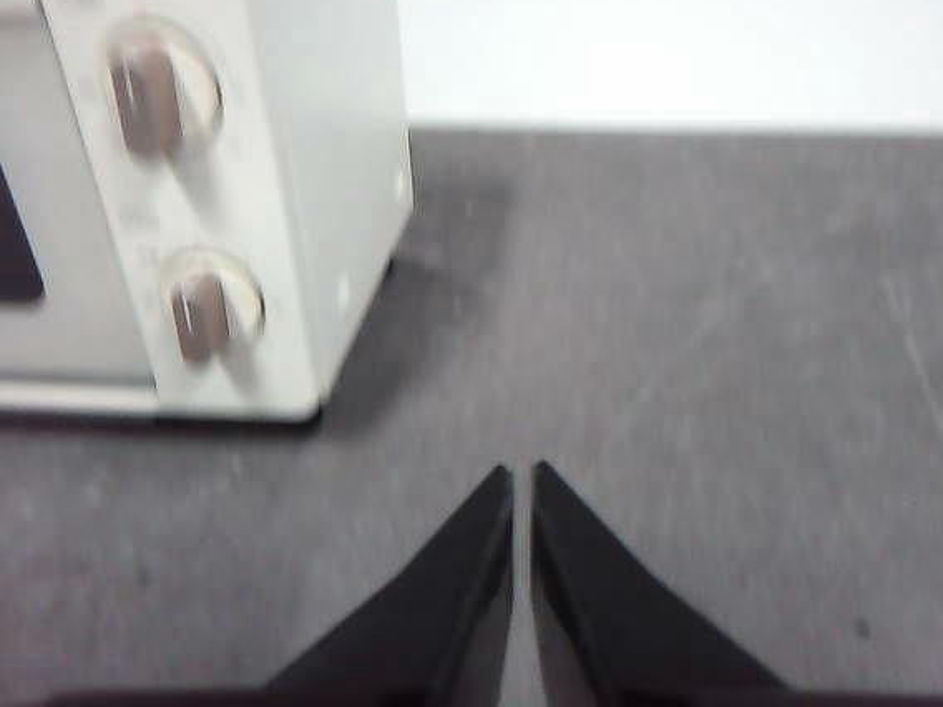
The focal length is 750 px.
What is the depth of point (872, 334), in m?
0.40
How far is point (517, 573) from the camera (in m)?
0.26
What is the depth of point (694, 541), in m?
0.28
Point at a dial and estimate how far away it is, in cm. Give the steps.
Location: (163, 85)
Edge pixels: (155, 20), (174, 156)
Span in the image = sqrt((174 - 155)^2 + (156 - 20)^2) = 137 px
Actual span ≈ 4.0 cm
Distance = focal length * actual span / span in the image = 750 * 4.0 / 137 = 21.9 cm
